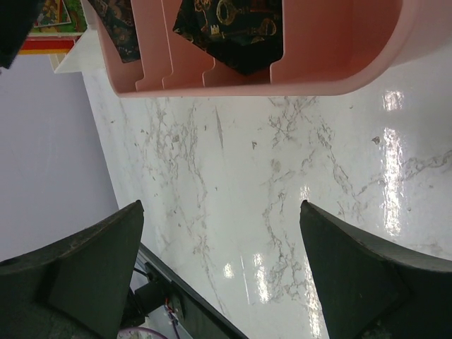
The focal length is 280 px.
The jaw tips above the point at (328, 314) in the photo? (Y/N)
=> Y
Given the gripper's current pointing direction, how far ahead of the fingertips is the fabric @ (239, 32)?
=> About 4.8 centimeters
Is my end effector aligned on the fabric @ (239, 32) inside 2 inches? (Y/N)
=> N
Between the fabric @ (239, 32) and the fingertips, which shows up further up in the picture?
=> The fabric @ (239, 32)
